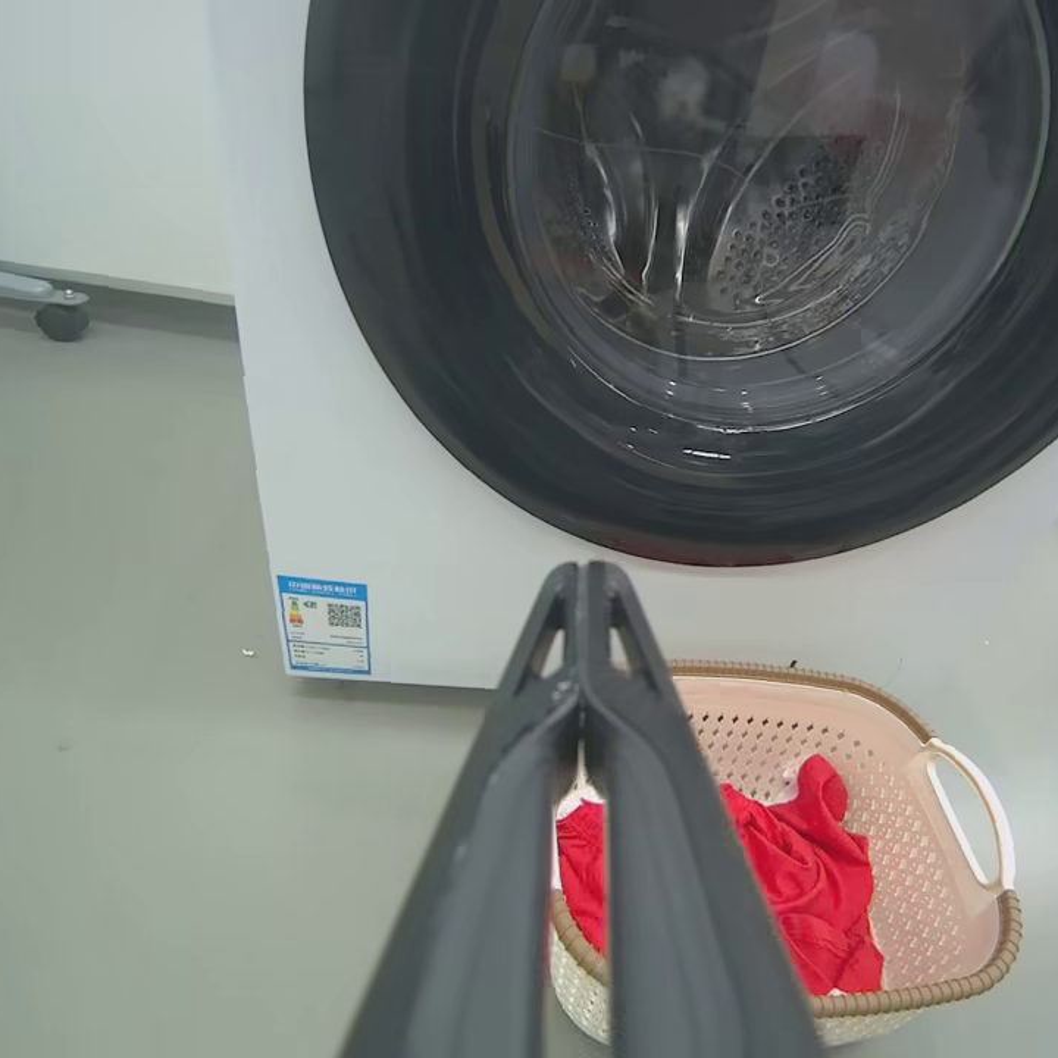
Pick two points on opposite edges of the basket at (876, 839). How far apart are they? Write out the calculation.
True span ~ 22.8 cm
Edge pixels: (806, 670), (944, 1002)
Span in pixels = sqrt((944 - 806)**2 + (1002 - 670)**2) = 360 px
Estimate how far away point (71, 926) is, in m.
0.466
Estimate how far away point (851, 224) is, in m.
0.461
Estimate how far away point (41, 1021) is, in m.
0.421
